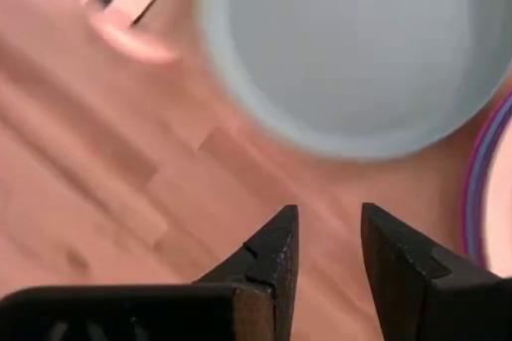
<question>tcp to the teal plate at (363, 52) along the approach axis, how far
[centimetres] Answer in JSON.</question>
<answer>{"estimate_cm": 11.8}</answer>
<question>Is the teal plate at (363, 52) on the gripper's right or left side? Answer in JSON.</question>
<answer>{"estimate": "right"}</answer>
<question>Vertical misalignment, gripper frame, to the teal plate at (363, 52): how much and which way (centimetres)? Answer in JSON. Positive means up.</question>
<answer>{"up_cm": 5.0}</answer>
